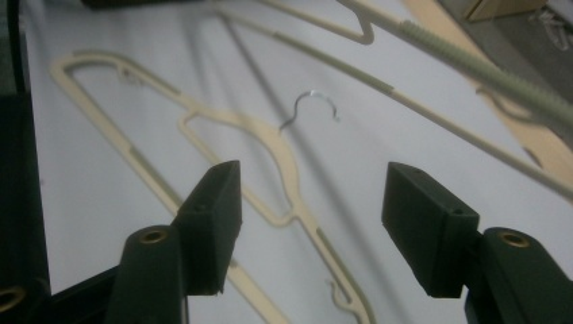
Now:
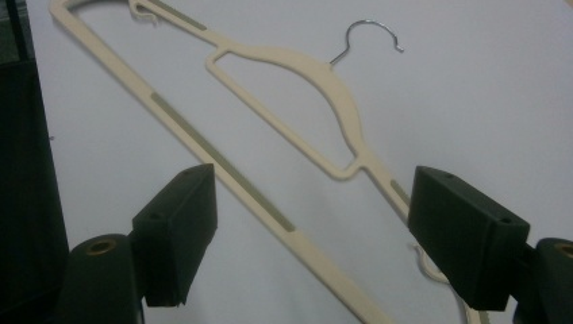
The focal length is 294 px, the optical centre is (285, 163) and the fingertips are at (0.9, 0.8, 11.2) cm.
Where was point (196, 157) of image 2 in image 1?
[163, 204]
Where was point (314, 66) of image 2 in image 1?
[266, 130]
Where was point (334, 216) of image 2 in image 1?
[269, 256]
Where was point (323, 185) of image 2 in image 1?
[263, 230]
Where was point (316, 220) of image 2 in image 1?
[255, 259]
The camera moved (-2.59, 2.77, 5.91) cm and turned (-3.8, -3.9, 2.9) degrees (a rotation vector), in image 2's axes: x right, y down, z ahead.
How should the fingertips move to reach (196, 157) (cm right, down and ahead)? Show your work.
Same point in image 1: (163, 204)
Lens distortion: small
With the camera's turn undone = (163, 204) rotated by (3.8, 3.9, -2.9) degrees = (188, 189)
Shift in y = 189 − 157 = 32 px
Pixels from centre = 189 − 163 = 26 px
Depth = (focal length × move down − pixels from centre × move ahead) ÷ shift = (294 × 2.77 − 26 × 5.91) ÷ 32 = (814.38 − 153.66) ÷ 32 = 660.72 ÷ 32 = 20.6 cm
Right of the camera = (x − centre x) × depth ÷ focal length = (196 − 285) × 20.6 ÷ 294 = -6.2 cm
Down from the camera = (y − centre y) × depth ÷ focal length = (157 − 163) × 20.6 ÷ 294 = -0.4 cm
Offset = (right, down, depth) − fingertips = (-6.2, -0.4, 20.6) − (0.9, 0.8, 11.2) = (-7.1, -1.2, 9.4) cm
Between the fingers? no
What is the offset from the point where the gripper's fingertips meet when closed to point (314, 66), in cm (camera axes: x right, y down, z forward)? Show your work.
Same point in image 1: (266, 130)
Lens distortion: small
With the camera's turn undone = (266, 130) rotated by (3.8, 3.9, -2.9) degrees = (284, 111)
Shift in y = 111 − 66 = 45 px
Pixels from centre = 111 − 163 = -52 px
Depth = (focal length × move down − pixels from centre × move ahead) ÷ shift = (294 × 2.77 − (-52) × 5.91) ÷ 45 = (814.38 − (-307.32)) ÷ 45 = 1121.7 ÷ 45 = 24.9 cm
Right of the camera = (x − centre x) × depth ÷ focal length = (314 − 285) × 24.9 ÷ 294 = 2.5 cm
Down from the camera = (y − centre y) × depth ÷ focal length = (66 − 163) × 24.9 ÷ 294 = -8.2 cm
Offset = (right, down, depth) − fingertips = (2.5, -8.2, 24.9) − (0.9, 0.8, 11.2) = (1.6, -9.0, 13.7) cm
Between the fingers? no
